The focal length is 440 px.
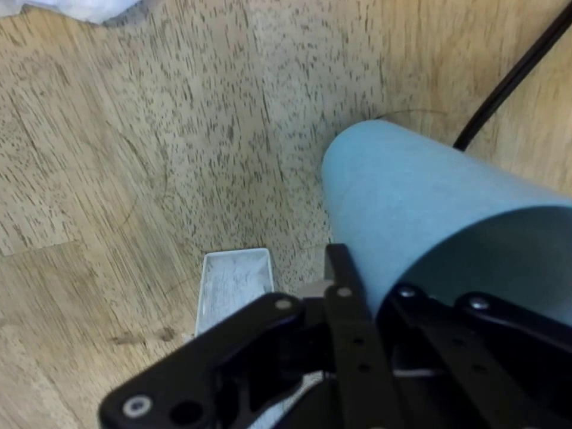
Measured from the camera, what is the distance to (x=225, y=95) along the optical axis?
22.7cm

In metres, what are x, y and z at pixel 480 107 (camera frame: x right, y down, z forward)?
(0.106, -0.058, 0.242)

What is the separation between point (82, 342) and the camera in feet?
0.97

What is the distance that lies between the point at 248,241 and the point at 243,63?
0.350 feet

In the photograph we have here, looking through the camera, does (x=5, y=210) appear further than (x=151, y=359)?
No

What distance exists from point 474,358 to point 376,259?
0.155 ft

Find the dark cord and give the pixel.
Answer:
(521,71)

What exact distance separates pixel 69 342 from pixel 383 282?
25.1 cm

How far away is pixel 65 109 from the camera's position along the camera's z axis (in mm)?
219

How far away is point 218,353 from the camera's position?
0.10 m

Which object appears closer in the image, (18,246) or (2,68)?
(2,68)

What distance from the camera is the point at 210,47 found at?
21.4 cm

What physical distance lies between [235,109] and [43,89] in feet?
0.31

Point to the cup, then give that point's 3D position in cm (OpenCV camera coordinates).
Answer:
(384, 173), at (3.7, -1.5, 16.5)

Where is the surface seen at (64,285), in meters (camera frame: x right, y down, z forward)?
(-0.139, 0.045, 0.271)

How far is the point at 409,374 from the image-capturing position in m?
0.10

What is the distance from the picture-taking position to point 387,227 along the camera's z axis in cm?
13.9

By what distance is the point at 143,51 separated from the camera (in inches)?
8.31

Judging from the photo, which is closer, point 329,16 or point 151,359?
point 329,16
